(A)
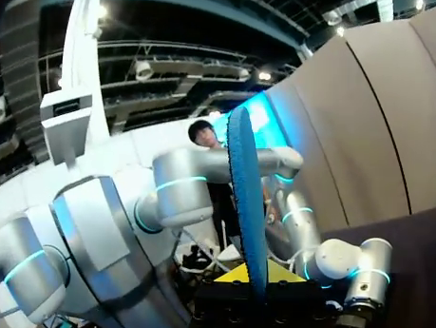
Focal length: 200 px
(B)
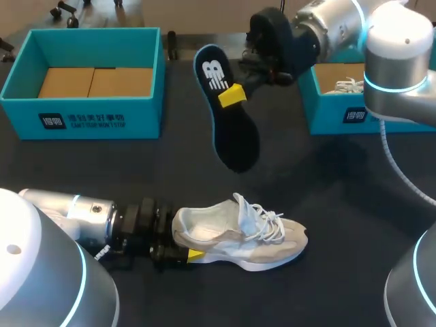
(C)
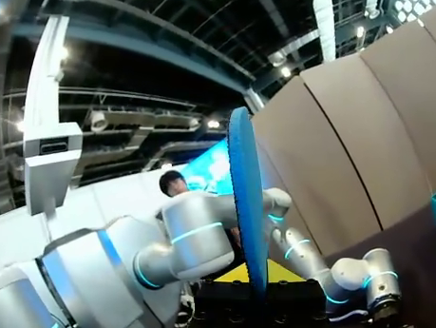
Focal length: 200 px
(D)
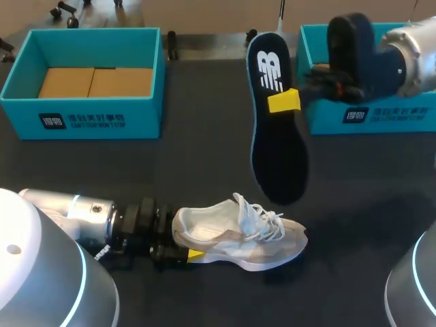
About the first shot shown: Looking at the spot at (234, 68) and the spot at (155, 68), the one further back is the spot at (234, 68).
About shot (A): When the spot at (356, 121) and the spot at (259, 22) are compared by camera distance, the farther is the spot at (259, 22).
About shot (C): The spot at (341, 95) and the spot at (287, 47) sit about 449 centimeters from each other.
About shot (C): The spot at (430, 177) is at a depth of 102 centimeters.
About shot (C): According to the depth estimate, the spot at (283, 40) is 480 centimeters from the camera.
